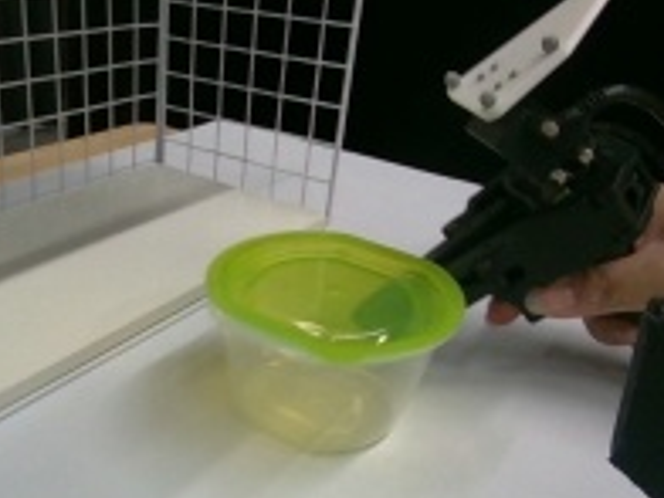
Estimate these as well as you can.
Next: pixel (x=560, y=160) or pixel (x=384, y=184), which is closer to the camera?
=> pixel (x=560, y=160)
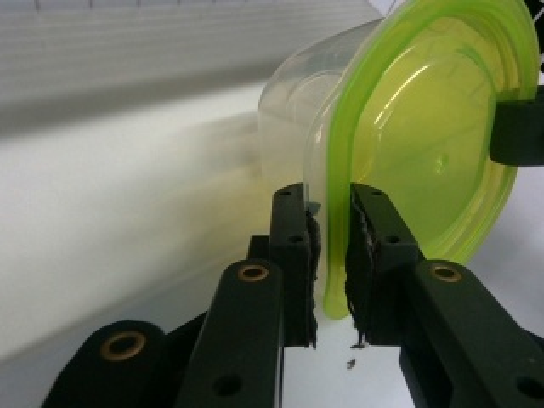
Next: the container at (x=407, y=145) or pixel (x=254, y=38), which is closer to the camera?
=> the container at (x=407, y=145)
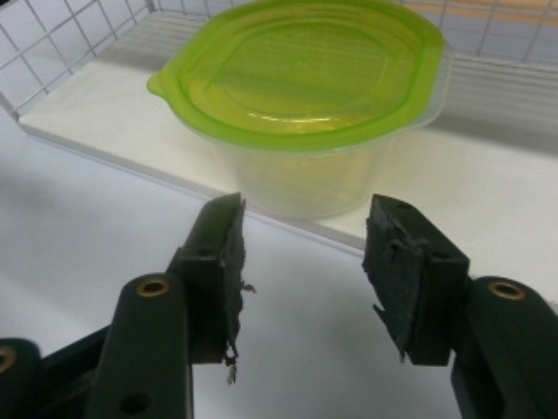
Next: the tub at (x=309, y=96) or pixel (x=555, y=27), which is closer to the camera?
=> the tub at (x=309, y=96)
